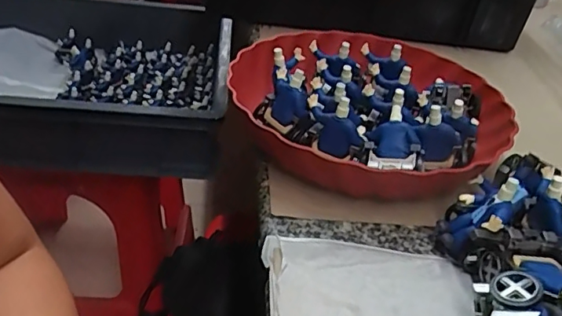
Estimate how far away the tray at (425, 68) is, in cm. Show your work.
Opposite edges: (229, 68), (513, 145)
True size ≈ 26.2 cm
Size in the image = √((513 − 229)² + (145 − 68)²) = 294 px
Focal length ≈ 540 px
Distance = focal length × true size ÷ size in the image = 540 × 26.2 ÷ 294 = 48.1 cm
